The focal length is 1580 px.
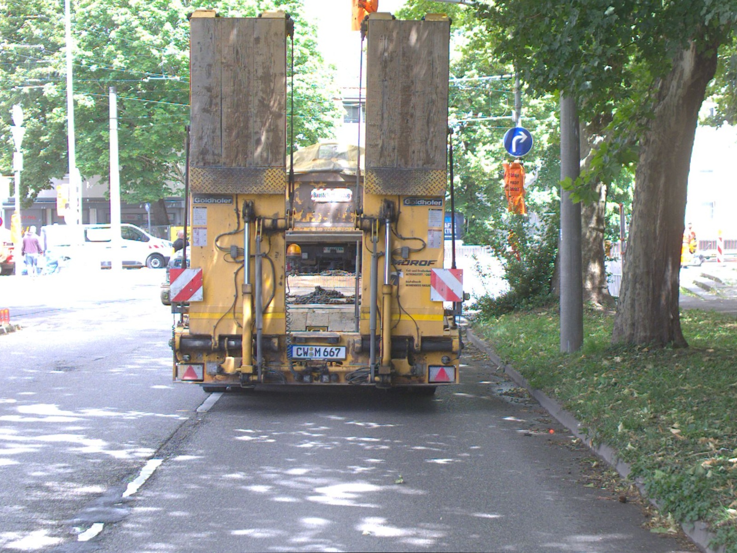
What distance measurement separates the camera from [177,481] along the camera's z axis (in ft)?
33.1

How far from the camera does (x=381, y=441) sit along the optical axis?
1232cm

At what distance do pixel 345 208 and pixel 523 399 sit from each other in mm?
9390

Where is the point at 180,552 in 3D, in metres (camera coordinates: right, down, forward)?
(-0.94, 1.37, 7.88)

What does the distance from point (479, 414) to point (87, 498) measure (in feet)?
18.2

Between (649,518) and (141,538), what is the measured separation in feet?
9.16

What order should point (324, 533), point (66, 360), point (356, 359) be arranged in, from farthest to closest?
1. point (66, 360)
2. point (356, 359)
3. point (324, 533)

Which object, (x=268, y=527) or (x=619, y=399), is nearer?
(x=268, y=527)

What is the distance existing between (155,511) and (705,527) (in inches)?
122

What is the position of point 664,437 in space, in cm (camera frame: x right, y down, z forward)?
(194, 105, 1036)

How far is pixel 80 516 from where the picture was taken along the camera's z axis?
28.9 ft

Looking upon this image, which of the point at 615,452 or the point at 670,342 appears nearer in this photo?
the point at 615,452

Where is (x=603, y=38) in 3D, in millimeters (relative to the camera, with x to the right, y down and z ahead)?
(1673, -1678, 11219)

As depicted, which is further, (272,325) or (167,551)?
(272,325)

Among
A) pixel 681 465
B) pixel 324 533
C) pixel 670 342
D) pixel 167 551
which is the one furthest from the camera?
pixel 670 342

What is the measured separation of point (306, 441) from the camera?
1220 cm

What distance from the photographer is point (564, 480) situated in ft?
34.1

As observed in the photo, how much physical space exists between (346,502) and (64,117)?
5695 centimetres

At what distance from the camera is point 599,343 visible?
19704 mm

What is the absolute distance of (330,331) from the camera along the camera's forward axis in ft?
45.5

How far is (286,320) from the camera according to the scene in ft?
44.1

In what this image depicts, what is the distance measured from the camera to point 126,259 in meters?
61.4

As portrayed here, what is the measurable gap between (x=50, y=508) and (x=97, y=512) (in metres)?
0.29
